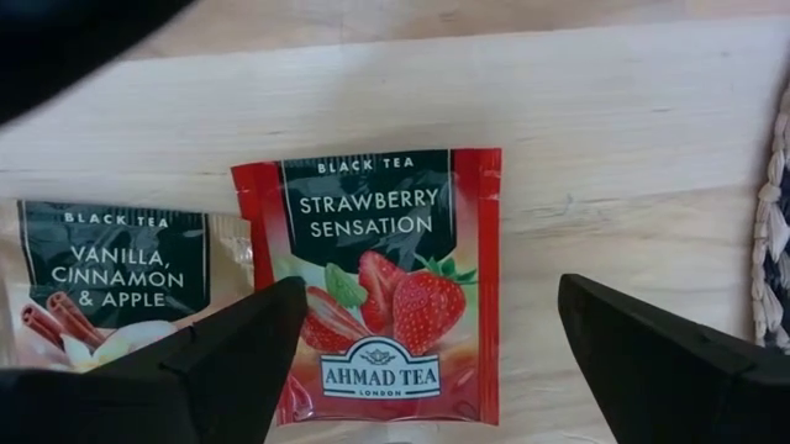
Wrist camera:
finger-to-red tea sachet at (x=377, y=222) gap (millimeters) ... 26
